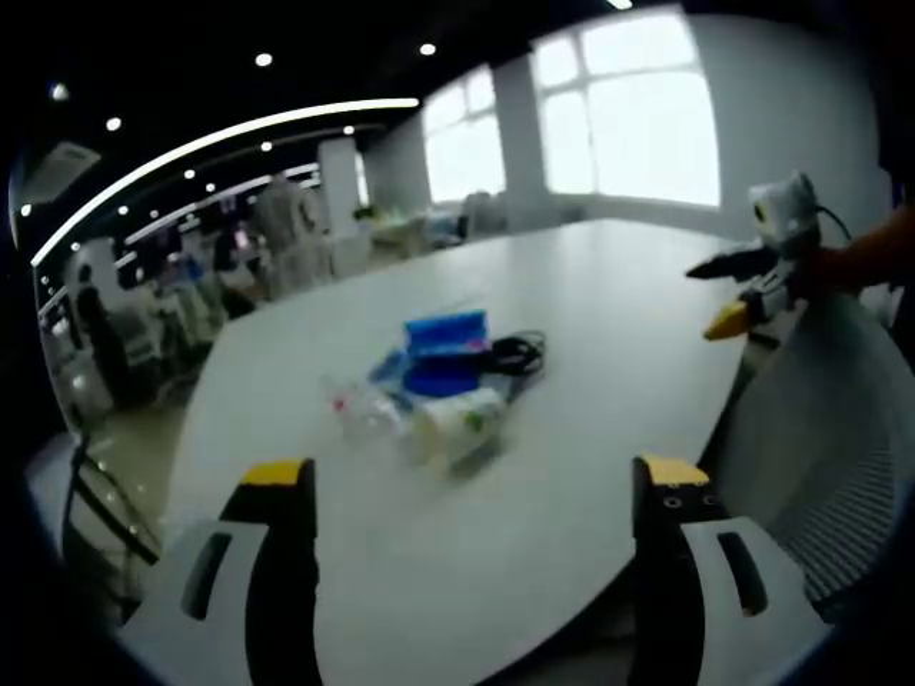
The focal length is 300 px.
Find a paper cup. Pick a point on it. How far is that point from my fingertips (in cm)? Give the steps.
Where the fingertips would meet: at (463, 453), depth ≈ 12.4 cm
Paper cup: at (455, 425), depth ≈ 26.9 cm
Forward = object depth − fingertip depth = 26.9 − 12.4 = 14.5 cm
Right of the fingertips ≈ -1.0 cm
Down from the fingertips ≈ 3.1 cm
Straight-line distance = √(forward² + right² + down²) = √(14.5² + (-1.0)² + 3.1²) = 14.9 cm
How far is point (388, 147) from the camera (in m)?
4.809
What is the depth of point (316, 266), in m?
2.341
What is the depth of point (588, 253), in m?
1.015
